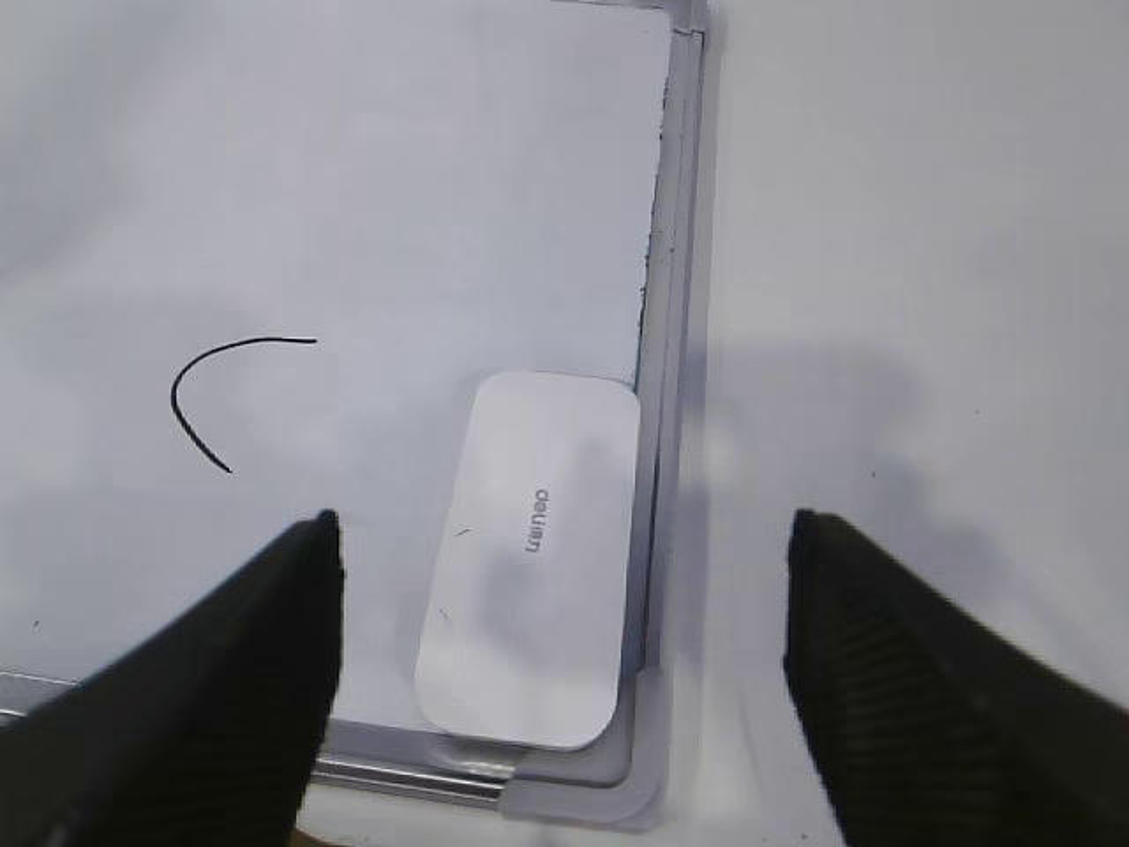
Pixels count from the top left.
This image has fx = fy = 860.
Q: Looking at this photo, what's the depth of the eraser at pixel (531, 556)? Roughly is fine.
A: Looks like 28 centimetres.
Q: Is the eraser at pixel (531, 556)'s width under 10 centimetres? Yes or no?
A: Yes
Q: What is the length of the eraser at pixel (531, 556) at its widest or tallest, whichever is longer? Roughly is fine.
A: I'd guess 13 centimetres.
